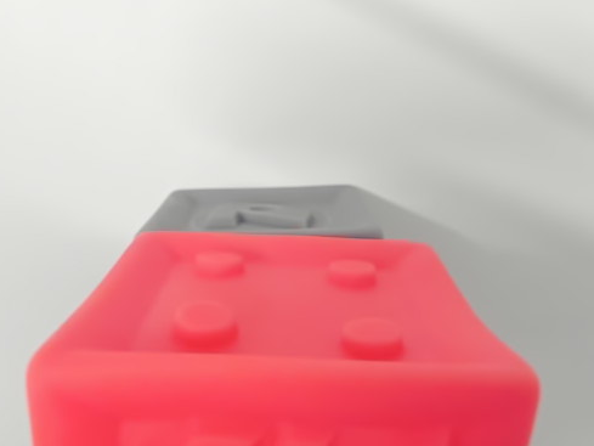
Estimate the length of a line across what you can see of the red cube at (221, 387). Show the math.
True span ≈ 5.6 cm
Edge pixels: (28, 387), (538, 387)
Span in pixels = 538 - 28 = 510 px
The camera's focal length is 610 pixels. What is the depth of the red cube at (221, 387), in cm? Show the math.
Depth = focal length × true span / span in pixels = 610 × 5.6 / 510 = 6.7 cm
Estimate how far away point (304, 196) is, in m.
0.17
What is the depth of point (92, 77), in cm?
16.9
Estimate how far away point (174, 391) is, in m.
0.07
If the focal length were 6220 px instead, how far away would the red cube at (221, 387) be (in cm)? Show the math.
Depth = focal length × true span / span in pixels = 6220 × 5.6 / 510 = 68.3 cm
